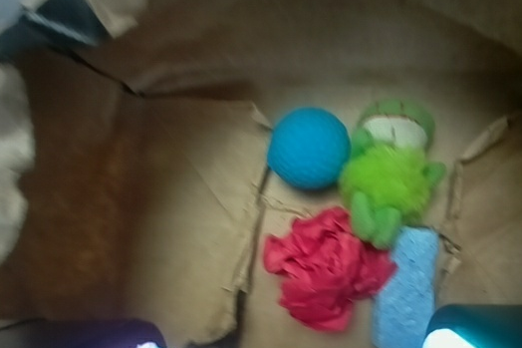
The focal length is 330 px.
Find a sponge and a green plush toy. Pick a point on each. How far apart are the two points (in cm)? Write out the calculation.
Sponge: at (405, 302), depth ≈ 15.5 cm
Green plush toy: at (390, 178), depth ≈ 14.3 cm
Difference across the image ≈ 5.8 cm
Depth difference = 15.5 - 14.3 = 1.2 cm
Distance = sqrt(difference across the image^2 + depth difference^2) = sqrt(5.8^2 + 1.2^2) = 5.9 cm
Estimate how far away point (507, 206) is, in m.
0.16
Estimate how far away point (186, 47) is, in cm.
17.3
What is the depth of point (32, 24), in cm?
9.8
